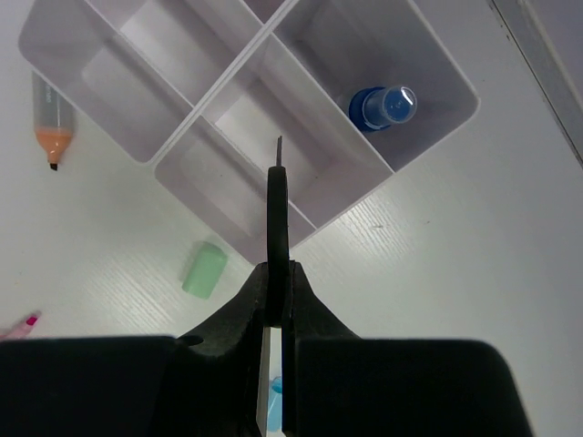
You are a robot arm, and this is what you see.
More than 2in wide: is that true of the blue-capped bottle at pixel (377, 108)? no
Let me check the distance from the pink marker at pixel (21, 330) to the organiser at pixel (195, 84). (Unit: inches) 9.3
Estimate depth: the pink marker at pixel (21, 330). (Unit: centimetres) 28.2
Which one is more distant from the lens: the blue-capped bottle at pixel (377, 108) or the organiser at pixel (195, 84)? organiser
